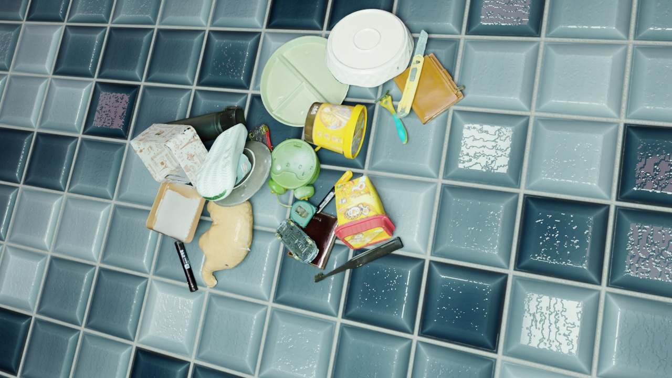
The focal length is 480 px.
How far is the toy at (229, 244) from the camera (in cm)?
112.3
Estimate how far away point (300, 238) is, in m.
1.057
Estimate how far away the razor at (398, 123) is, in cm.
107.9
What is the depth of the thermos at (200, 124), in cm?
121.3
